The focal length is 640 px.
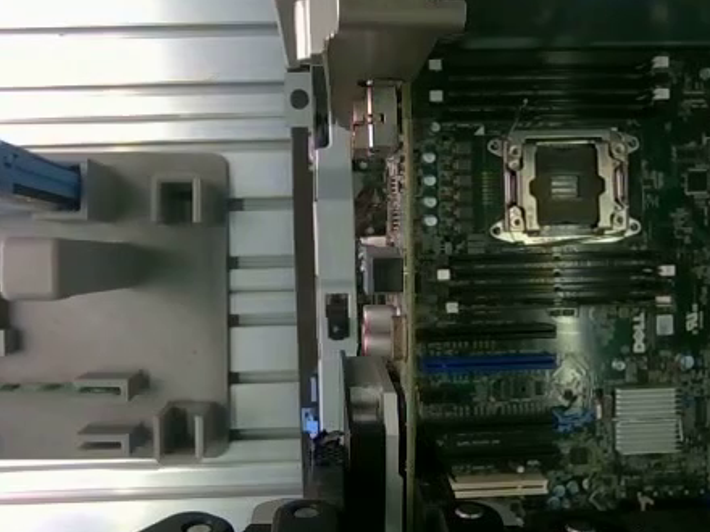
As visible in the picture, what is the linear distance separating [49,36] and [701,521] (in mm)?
532

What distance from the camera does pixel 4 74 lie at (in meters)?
0.430

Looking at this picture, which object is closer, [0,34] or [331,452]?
[331,452]

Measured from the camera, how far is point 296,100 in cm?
28.7

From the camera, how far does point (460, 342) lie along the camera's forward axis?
0.424 m

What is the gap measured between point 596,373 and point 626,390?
0.075 feet

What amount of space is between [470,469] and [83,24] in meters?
0.401

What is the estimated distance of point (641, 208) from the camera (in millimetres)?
430

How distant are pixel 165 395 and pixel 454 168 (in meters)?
0.248

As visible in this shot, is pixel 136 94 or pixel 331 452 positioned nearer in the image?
pixel 331 452

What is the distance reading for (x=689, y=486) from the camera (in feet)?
1.428

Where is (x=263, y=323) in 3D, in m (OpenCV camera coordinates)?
(-0.063, 0.040, 0.440)

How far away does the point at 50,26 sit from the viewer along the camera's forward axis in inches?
16.95

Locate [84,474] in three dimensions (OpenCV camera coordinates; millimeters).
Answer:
(-188, 146, 436)

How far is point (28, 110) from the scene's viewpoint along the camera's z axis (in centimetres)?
43.1

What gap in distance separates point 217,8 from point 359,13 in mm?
347

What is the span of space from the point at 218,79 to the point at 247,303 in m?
0.155

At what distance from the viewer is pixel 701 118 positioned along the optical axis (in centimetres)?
43.1

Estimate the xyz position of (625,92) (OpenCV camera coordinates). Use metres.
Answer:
(0.180, -0.115, 0.424)

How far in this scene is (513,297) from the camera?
1.394 ft
